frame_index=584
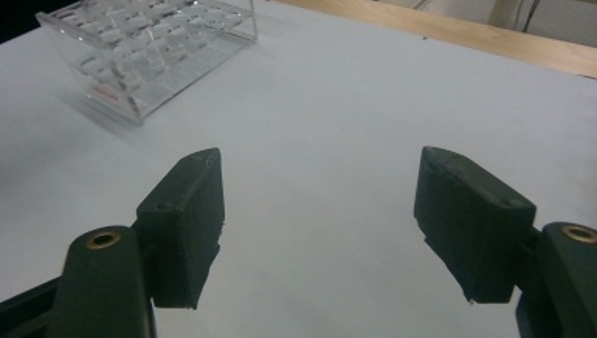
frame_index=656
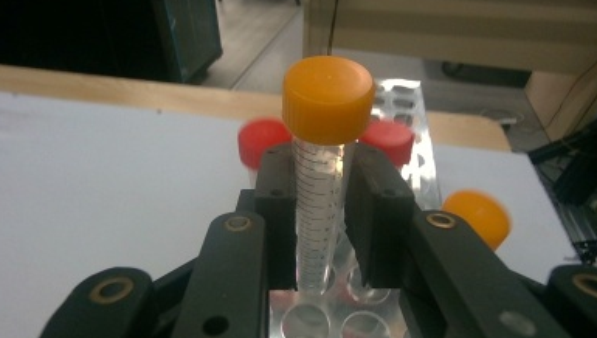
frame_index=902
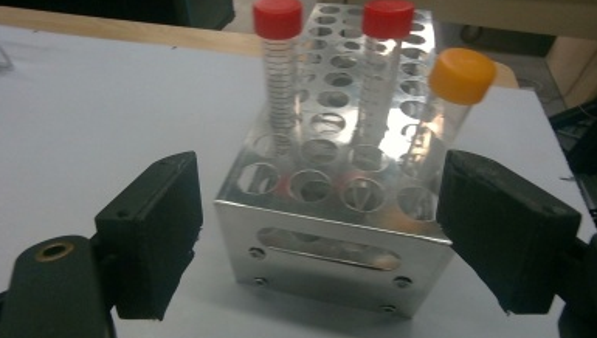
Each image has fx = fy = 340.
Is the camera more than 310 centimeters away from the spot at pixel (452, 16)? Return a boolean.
False
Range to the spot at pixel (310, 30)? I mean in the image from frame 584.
Around 36.6 centimeters.
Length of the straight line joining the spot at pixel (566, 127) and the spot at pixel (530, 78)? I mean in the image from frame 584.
Around 6.3 centimeters.
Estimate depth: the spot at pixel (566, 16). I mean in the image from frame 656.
It's 116.9 centimeters away.
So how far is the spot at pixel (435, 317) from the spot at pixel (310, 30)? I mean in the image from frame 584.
~30.5 centimeters
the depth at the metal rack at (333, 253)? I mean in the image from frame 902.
I'd estimate 15.4 centimeters.
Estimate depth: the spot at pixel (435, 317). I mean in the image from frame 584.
The camera is 16.7 centimeters from the spot at pixel (435, 317).
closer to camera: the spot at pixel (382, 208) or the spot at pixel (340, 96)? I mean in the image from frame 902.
The spot at pixel (382, 208), it seems.
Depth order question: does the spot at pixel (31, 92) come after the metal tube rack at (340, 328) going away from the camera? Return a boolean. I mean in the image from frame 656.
True
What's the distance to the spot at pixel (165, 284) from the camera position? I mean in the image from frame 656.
Its depth is about 6.7 centimeters.
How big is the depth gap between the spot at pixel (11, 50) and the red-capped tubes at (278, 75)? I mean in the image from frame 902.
That's about 24.2 centimeters.
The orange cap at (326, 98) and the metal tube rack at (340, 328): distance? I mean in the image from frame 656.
About 10.4 centimeters apart.
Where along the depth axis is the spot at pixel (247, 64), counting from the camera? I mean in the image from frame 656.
Approximately 211.7 centimeters.
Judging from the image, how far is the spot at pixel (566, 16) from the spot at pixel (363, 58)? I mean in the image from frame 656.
Around 116.9 centimeters, point to point.
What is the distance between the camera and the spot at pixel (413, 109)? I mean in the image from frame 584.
It's about 27.2 centimeters away.
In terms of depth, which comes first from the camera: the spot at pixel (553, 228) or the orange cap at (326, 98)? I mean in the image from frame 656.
Going with the orange cap at (326, 98).
